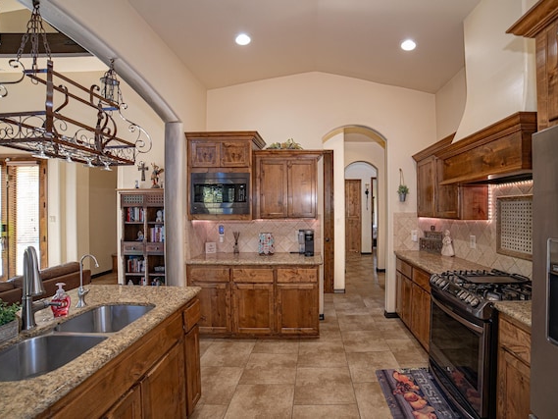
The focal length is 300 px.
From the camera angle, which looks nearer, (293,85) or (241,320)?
(241,320)

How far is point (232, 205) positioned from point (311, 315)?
5.45 feet

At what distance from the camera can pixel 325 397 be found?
2.57 meters

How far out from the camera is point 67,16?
1.99 meters

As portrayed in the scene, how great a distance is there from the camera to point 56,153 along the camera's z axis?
81.2 inches

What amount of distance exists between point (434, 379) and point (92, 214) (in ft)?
24.5

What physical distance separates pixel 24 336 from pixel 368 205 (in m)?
10.1

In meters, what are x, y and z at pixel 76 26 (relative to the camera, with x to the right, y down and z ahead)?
(-1.38, -1.24, 2.08)

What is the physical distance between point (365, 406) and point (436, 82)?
3.91 metres

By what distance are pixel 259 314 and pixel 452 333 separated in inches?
82.2

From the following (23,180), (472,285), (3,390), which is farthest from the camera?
(23,180)

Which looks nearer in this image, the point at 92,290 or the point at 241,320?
the point at 92,290

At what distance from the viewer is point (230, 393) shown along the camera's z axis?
2660 millimetres

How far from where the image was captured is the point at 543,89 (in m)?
1.52

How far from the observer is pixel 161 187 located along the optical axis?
5.08m

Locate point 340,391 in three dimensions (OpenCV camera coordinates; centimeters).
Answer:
(55, 160, 266)

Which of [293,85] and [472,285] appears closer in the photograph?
[472,285]

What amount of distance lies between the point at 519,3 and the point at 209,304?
160 inches

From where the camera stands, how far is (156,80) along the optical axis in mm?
3100

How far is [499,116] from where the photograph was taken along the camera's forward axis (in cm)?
221

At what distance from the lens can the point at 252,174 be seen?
3953 millimetres

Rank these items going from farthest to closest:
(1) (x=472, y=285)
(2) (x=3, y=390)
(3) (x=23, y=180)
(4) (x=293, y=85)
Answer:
(3) (x=23, y=180)
(4) (x=293, y=85)
(1) (x=472, y=285)
(2) (x=3, y=390)

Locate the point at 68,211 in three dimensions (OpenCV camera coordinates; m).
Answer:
(-4.51, 0.04, 6.59)
